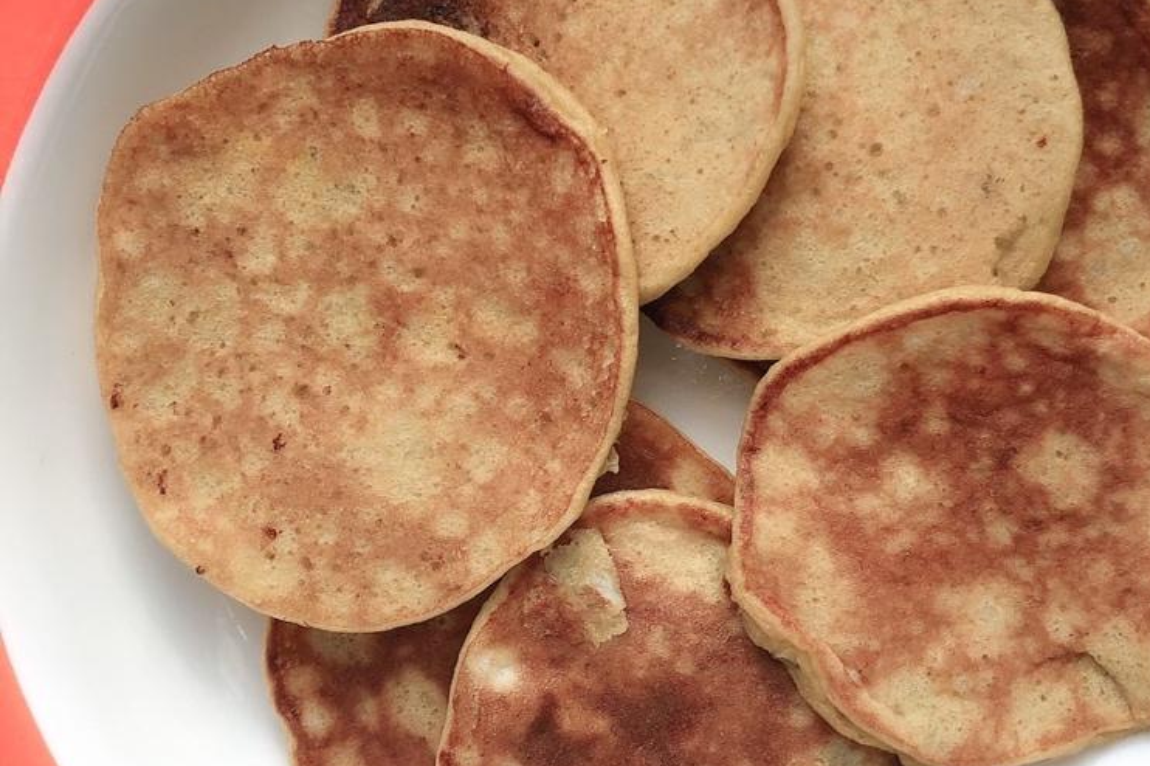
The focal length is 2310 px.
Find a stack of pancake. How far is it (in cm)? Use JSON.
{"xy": [757, 219], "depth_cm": 32.3}
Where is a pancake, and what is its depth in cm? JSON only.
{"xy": [363, 320], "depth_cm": 32.1}
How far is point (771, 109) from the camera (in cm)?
30.9
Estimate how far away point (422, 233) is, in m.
0.318
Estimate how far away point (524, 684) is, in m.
0.325
